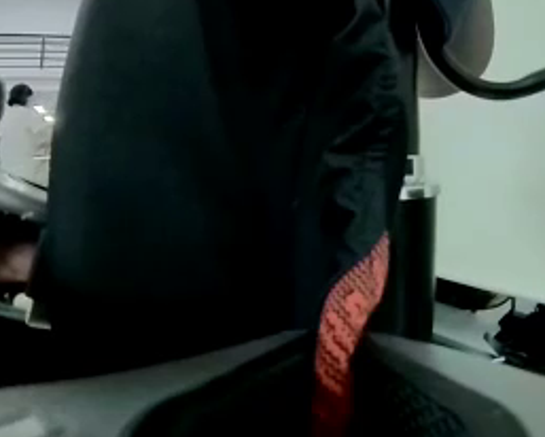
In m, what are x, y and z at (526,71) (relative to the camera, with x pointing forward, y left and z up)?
(0.346, -0.371, 0.213)

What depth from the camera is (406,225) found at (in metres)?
0.161

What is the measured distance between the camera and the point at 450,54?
14.7 cm

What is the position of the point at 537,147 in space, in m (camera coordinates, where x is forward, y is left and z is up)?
(0.359, -0.384, 0.095)

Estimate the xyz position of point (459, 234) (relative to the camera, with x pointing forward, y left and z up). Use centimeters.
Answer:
(50.2, -32.3, -3.6)

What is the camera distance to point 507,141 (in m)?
0.398

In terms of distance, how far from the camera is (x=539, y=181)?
36.6 cm

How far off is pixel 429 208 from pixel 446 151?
1.362 ft

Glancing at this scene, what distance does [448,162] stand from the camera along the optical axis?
496mm

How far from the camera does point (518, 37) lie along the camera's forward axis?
343 mm

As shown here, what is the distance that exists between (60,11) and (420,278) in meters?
6.354

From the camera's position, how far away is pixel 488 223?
1.475ft

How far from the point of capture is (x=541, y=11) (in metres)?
0.301

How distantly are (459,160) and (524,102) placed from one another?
0.481 ft

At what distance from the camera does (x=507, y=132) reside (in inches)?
15.51

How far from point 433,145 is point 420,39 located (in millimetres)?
424
